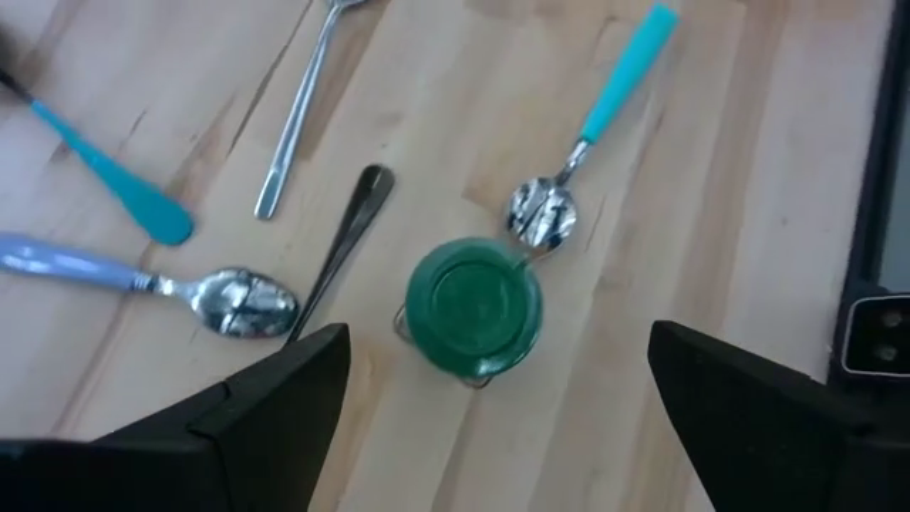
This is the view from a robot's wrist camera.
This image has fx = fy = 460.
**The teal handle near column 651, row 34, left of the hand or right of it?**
For the teal handle near column 651, row 34, it's right.

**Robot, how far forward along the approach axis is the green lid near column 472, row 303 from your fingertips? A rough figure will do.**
Around 3 cm forward.

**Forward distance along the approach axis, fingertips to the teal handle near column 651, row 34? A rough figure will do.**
Approximately 22 cm.

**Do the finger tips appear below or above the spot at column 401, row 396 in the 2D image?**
In the 2D image, the finger tips are above the spot at column 401, row 396.

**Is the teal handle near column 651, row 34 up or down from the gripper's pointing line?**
It's up in the gripper's frame.

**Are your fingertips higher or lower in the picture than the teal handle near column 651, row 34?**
The fingertips are lower in the picture.

